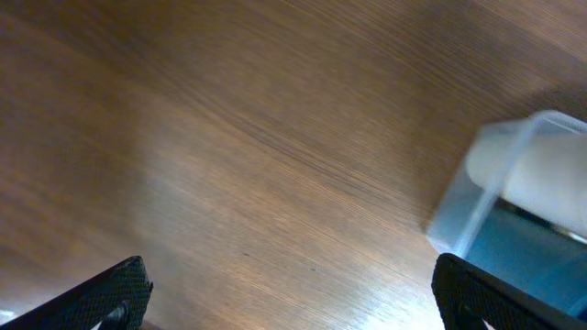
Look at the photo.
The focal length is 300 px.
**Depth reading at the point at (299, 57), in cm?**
~36.5cm

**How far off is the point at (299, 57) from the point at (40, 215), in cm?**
~40.9cm

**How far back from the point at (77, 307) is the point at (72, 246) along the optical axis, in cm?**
~34.3cm

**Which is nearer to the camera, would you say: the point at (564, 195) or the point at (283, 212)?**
the point at (564, 195)

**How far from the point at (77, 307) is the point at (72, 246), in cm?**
~43.7cm

